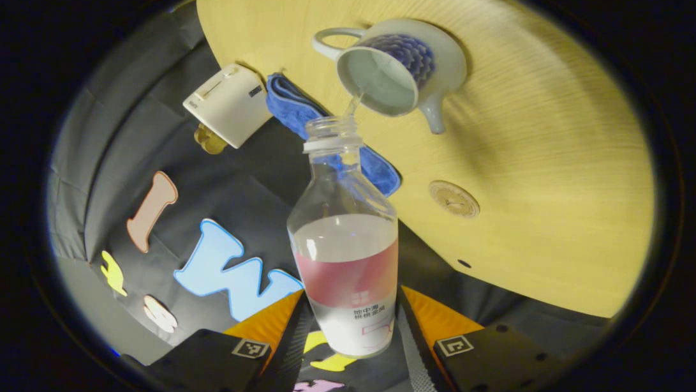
Comparing the spot at x=412, y=267 and the spot at x=308, y=246, the smaller distance from the camera belongs to the spot at x=308, y=246.
The spot at x=354, y=142 is at a depth of 0.103 m.
From the camera's viewpoint, the farther of the spot at x=359, y=347 and the spot at x=214, y=297 is the spot at x=214, y=297.
In camera coordinates, the spot at x=480, y=83 has a depth of 0.122 m.
The scene depth at the spot at x=244, y=217 is 0.531 m.
